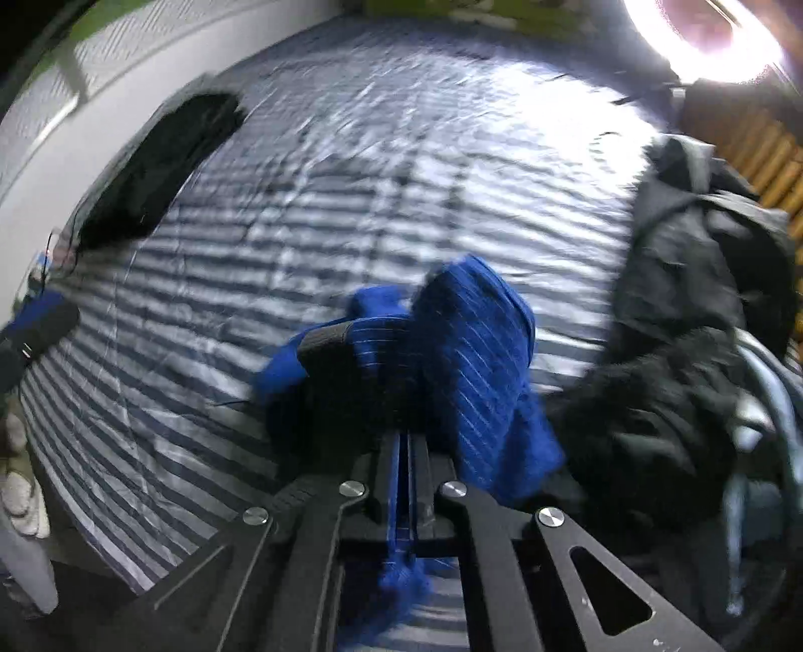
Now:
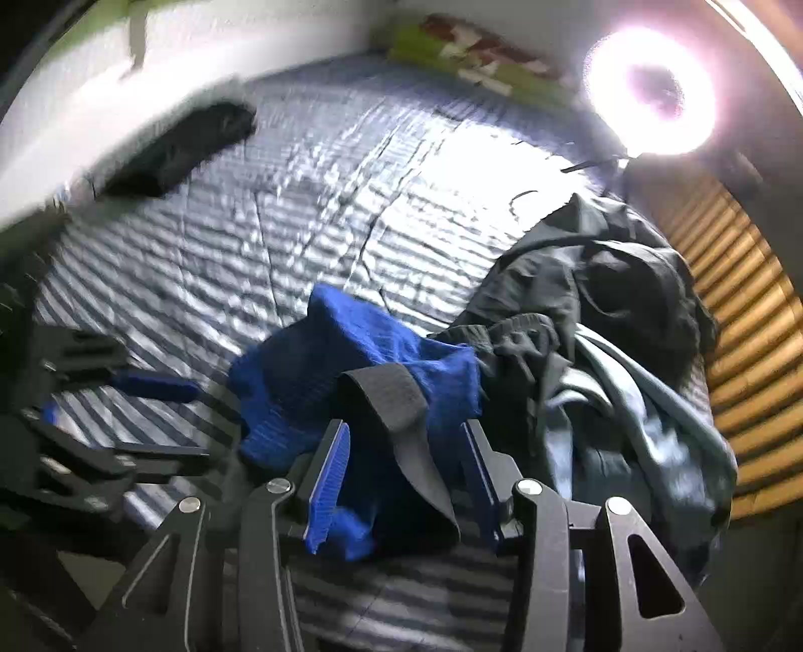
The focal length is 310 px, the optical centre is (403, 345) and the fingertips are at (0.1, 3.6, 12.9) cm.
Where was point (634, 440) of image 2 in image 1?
[784, 464]
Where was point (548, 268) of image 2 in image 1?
[694, 251]
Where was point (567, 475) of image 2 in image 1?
[739, 526]
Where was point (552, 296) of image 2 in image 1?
[710, 294]
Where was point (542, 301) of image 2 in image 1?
[701, 302]
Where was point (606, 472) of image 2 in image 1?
[761, 506]
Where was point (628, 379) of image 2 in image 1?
[783, 395]
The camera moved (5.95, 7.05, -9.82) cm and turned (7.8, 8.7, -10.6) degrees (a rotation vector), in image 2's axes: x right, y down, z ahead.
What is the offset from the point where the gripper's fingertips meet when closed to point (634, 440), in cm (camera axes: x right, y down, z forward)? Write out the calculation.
Match in image 1: (784, 464)
Lens distortion: too large to triangulate
Depth by eye ≈ 19.3 cm
Right of the camera ≈ 19.0 cm
Down from the camera ≈ 7.7 cm
From the fingertips = (right, down, depth) − fingertips = (19.0, 7.7, 19.3) − (0.1, 3.6, 12.9) = (18.9, 4.1, 6.4) cm
Between the fingers? no
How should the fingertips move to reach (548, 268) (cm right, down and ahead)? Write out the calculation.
Match in image 1: (694, 251)
Lens distortion: significant, but it mostly cancels in the depth
Corrected for the turn = (694, 251) rotated by (-7.8, -8.7, 10.6) degrees = (619, 347)
Shift in y = 347 − 268 = 79 px
Pixels from centre = 347 − 345 = 2 px
Depth = (focal length × move down − pixels from centre × move ahead) / shift = (310 × 7.05 − 2 × (-9.82)) / 79 = (2185.5 − (-19.64)) / 79 = 2205.14 / 79 = 27.9 cm
Right of the camera ≈ 14.5 cm
Down from the camera ≈ -7.8 cm
From the fingertips = (right, down, depth) − fingertips = (14.5, -7.8, 27.9) − (0.1, 3.6, 12.9) = (14.4, -11.4, 15.0) cm
Between the fingers? no
